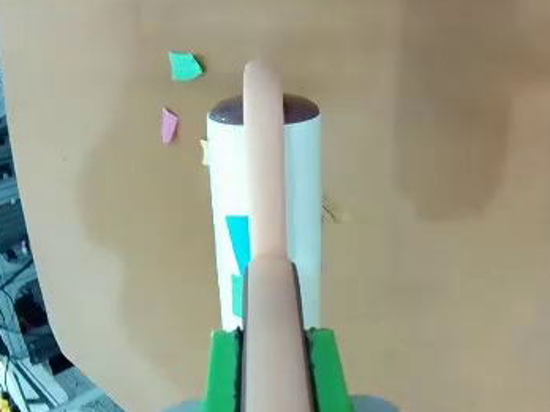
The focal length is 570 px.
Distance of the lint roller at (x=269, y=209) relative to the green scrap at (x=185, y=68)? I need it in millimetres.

258 mm

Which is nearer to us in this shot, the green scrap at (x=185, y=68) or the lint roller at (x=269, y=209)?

The lint roller

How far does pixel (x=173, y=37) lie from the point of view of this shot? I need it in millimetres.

408 mm

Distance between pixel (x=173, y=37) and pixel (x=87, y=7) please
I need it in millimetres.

142 mm

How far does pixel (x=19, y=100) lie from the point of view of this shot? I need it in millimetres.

671 mm

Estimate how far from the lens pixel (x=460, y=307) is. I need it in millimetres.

286 mm

